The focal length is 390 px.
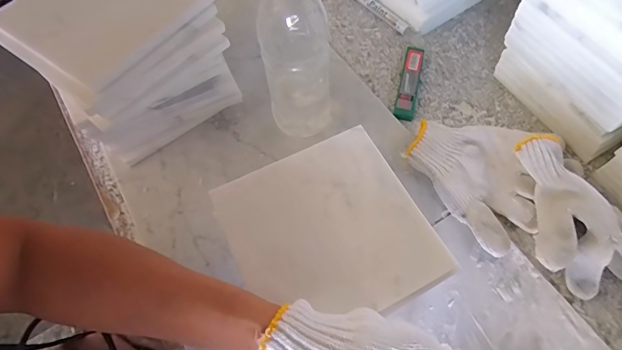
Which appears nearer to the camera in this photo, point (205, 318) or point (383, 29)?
point (205, 318)

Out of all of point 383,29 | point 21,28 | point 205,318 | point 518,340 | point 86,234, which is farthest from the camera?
point 383,29

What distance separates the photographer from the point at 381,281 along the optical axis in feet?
0.991

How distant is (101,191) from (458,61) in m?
0.465

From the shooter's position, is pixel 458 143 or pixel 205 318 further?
pixel 458 143

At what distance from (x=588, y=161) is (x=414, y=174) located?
19.6 centimetres

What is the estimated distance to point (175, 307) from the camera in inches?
10.25

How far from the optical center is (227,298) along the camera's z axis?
25.7 centimetres

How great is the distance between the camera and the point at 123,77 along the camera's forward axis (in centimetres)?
34.8

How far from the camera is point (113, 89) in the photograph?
13.73 inches

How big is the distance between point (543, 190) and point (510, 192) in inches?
1.23

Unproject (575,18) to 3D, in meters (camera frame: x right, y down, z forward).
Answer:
(0.251, -0.148, 0.357)

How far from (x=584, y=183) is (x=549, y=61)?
0.146 meters

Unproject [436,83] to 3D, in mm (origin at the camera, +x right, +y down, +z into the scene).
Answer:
(161, -117, 492)

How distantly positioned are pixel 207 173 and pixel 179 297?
0.195m

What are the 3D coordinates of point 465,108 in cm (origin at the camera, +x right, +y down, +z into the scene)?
(19.0, -8.2, 47.3)

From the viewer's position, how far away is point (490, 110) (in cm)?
46.8

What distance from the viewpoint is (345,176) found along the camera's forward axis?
346mm

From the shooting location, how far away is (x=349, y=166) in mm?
350

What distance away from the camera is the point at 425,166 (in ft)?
1.339

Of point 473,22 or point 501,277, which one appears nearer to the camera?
point 501,277

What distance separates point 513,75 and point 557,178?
0.162m

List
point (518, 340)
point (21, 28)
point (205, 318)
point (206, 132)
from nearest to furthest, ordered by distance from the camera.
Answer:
point (205, 318)
point (518, 340)
point (21, 28)
point (206, 132)
